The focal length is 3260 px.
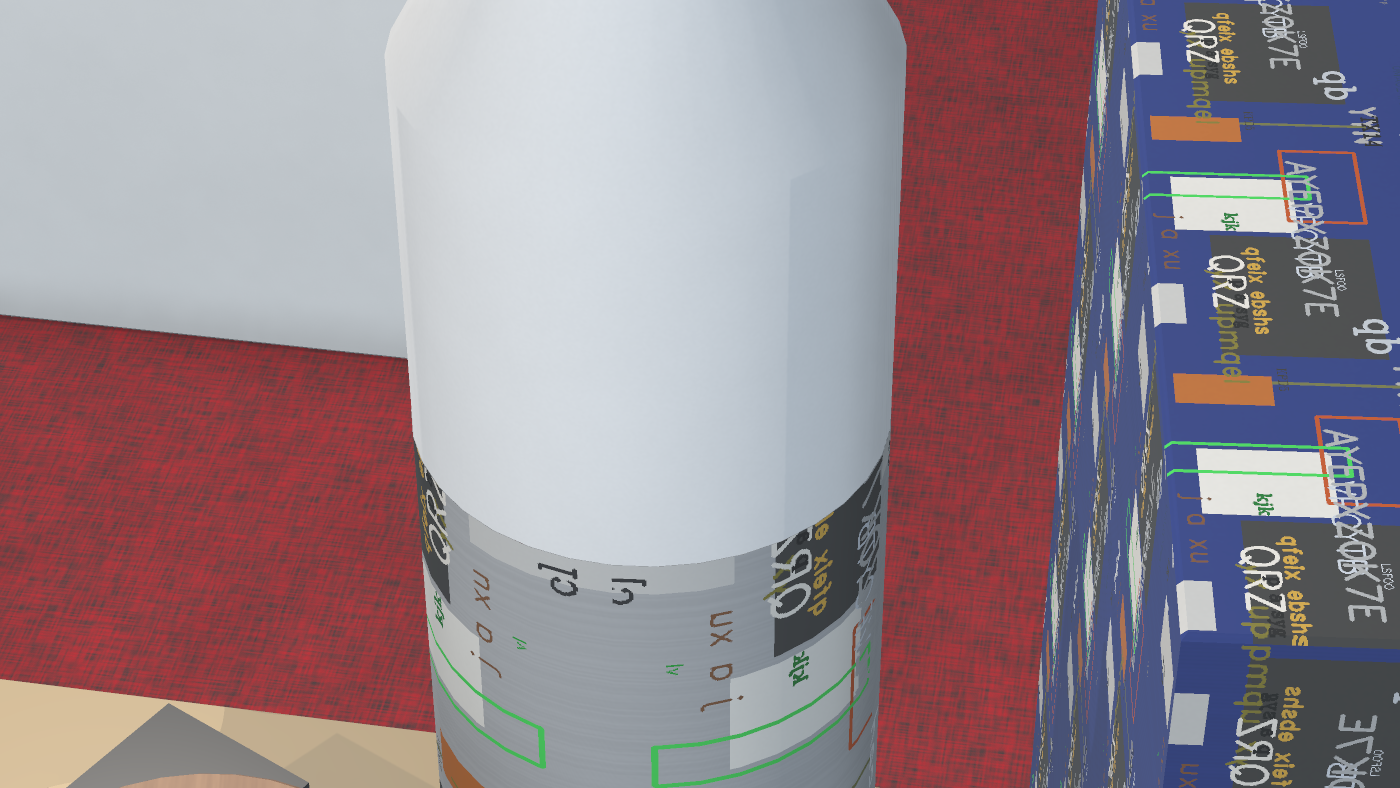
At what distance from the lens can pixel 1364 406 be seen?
0.408m

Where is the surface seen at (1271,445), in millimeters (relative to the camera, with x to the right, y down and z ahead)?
(70, 6, 402)

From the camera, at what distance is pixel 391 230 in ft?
5.849

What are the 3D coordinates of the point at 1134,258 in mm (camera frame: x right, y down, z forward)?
(61, -19, 455)

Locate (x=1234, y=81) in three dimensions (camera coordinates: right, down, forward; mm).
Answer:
(76, -44, 464)

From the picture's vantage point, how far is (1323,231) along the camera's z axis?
0.437 m

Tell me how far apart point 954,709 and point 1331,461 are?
123.6cm

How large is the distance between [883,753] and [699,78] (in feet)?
3.663

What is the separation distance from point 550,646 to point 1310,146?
18.9cm

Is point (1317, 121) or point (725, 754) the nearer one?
point (1317, 121)

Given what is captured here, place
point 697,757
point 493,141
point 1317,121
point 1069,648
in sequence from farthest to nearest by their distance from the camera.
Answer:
1. point 697,757
2. point 1069,648
3. point 493,141
4. point 1317,121

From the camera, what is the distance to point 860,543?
0.591 meters

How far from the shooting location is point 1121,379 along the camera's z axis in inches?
18.52

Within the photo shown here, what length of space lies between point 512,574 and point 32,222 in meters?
1.299

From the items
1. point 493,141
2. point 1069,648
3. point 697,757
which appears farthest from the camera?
point 697,757

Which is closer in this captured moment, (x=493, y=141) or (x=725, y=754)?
(x=493, y=141)

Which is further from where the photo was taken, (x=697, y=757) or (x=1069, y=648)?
(x=697, y=757)

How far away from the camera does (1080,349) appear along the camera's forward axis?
0.556 metres

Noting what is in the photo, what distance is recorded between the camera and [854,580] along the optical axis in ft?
1.950

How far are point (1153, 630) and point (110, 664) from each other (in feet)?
4.257

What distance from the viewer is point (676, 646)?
57.8 centimetres

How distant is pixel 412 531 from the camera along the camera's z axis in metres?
1.731
